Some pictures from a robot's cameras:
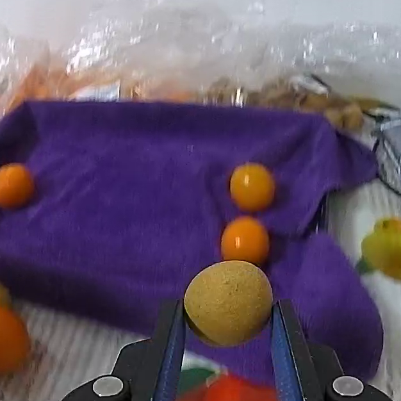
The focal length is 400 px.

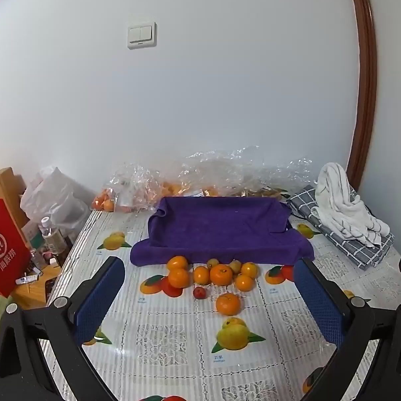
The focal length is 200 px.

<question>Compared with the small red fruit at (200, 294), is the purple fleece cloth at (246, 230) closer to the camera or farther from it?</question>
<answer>farther</answer>
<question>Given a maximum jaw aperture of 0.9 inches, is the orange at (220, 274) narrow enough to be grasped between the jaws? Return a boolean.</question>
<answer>false</answer>
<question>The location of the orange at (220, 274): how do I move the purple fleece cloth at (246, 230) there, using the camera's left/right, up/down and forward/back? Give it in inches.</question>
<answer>left: 2.8 inches, down: 2.4 inches, back: 5.9 inches</answer>
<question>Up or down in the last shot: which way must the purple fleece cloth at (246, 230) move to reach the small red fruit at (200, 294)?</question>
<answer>down</answer>
